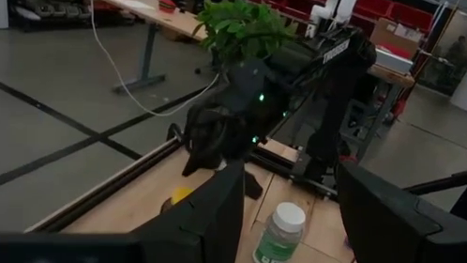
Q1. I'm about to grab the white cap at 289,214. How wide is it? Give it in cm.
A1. ~4.9 cm

